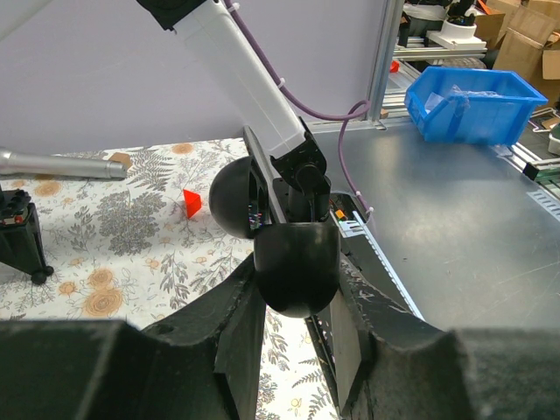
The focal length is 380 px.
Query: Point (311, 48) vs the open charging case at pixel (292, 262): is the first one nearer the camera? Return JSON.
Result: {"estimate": false}
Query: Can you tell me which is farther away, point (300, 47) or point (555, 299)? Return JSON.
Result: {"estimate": "point (300, 47)"}
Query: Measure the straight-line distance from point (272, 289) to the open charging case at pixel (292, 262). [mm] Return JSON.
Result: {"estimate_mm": 9}
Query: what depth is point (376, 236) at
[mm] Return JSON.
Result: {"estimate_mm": 567}
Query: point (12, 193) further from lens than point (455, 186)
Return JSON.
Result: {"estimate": false}
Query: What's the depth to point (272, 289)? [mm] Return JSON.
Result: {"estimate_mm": 97}
